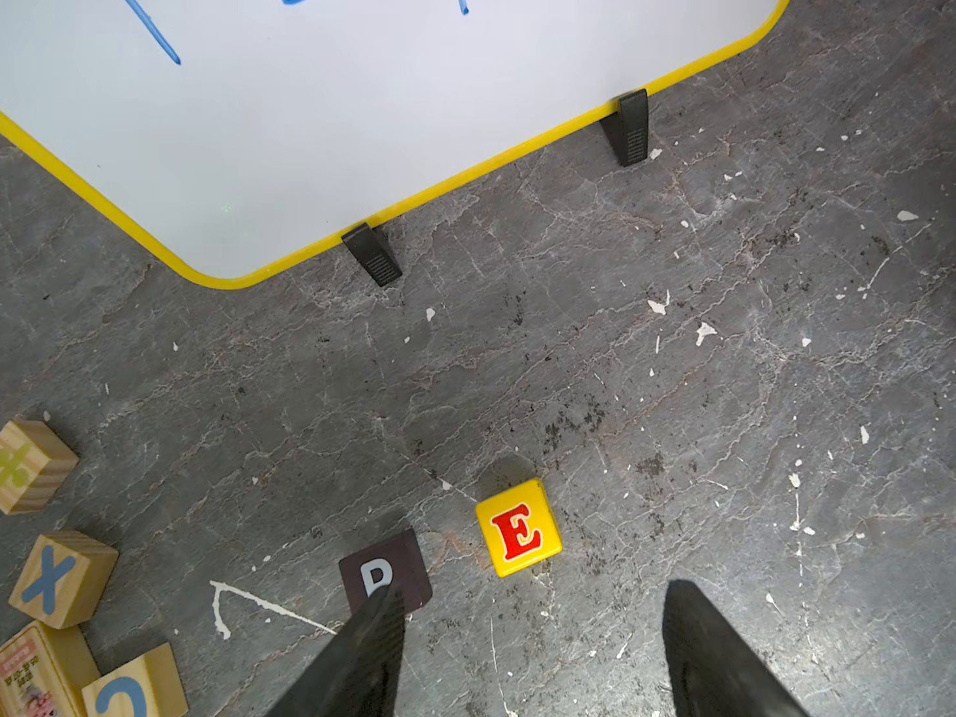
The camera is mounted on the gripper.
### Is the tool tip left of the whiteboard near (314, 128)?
Nope.

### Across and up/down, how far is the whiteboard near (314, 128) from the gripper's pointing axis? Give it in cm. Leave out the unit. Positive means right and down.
-8.5, -8.8

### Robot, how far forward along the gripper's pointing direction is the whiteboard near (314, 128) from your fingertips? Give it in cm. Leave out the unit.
12.8

